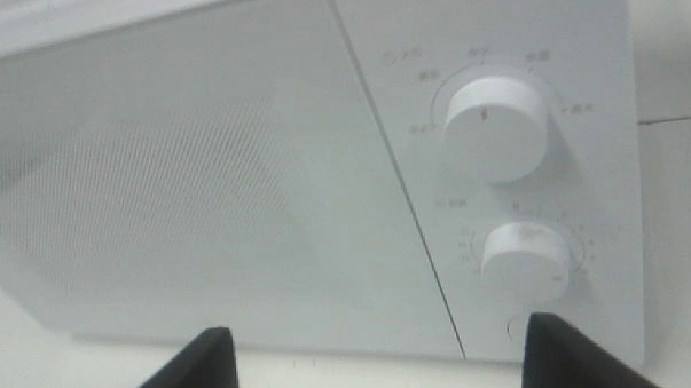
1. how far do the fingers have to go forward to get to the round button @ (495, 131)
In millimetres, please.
89mm.
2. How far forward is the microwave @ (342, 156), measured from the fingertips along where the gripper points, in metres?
0.125m.
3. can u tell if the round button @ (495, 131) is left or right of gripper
Right.
